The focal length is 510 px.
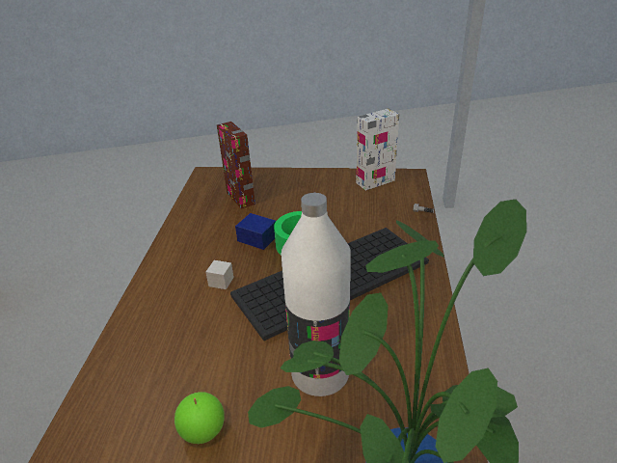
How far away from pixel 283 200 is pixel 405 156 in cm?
176.3

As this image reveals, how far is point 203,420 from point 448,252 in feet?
5.33

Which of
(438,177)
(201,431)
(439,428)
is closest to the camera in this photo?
(439,428)

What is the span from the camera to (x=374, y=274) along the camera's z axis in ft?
3.06

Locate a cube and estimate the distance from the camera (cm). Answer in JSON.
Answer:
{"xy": [220, 274], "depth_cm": 91.9}

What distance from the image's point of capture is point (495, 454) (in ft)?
1.38

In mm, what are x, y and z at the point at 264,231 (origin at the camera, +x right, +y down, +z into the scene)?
(-88, -1, 1017)

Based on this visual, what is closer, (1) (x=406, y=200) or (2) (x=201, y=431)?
(2) (x=201, y=431)

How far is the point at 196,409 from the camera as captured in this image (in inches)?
25.95

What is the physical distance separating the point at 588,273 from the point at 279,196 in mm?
1405

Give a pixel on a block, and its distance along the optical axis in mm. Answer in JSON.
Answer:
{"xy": [255, 231], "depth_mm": 1017}

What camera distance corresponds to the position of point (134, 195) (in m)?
2.58

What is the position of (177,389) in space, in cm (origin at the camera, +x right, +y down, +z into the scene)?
(-19.6, 23.7, 75.9)

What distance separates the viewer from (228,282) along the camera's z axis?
0.95 m

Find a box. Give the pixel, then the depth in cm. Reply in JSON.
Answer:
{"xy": [236, 164], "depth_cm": 109.8}

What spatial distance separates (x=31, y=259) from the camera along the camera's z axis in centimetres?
216.7

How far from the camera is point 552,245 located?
211.2 cm

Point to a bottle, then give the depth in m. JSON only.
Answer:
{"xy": [316, 291], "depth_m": 0.621}

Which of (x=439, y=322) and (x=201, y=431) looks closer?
(x=201, y=431)

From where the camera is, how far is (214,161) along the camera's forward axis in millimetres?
2850

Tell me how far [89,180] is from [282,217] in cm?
203.9
